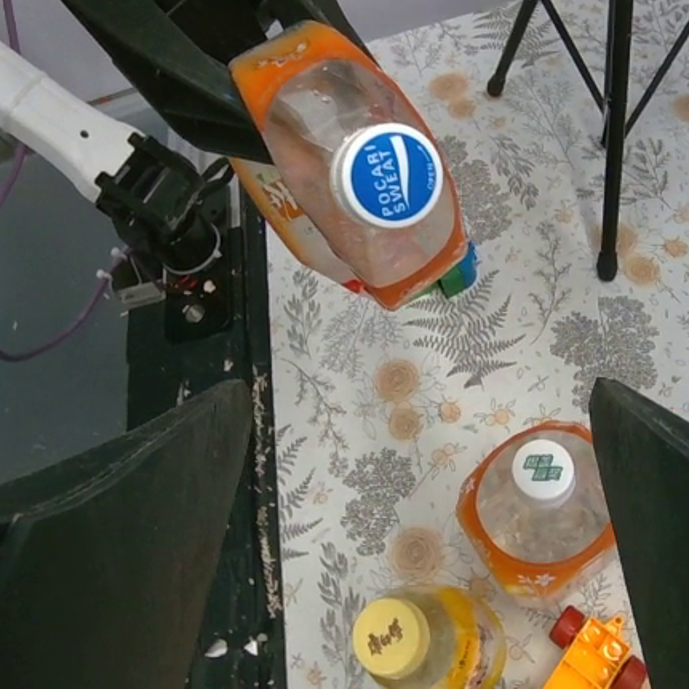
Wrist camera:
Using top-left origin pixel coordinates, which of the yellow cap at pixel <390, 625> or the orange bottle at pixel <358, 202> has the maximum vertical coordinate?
The yellow cap
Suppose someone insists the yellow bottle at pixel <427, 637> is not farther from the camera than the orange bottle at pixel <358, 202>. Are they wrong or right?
Wrong
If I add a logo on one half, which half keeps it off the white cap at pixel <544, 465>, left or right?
Left
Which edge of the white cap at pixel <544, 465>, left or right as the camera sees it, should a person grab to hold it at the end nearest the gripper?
Left
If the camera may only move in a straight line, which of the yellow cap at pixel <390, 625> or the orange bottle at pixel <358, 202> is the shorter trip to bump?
The orange bottle
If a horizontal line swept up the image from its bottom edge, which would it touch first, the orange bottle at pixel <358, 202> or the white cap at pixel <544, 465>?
The white cap
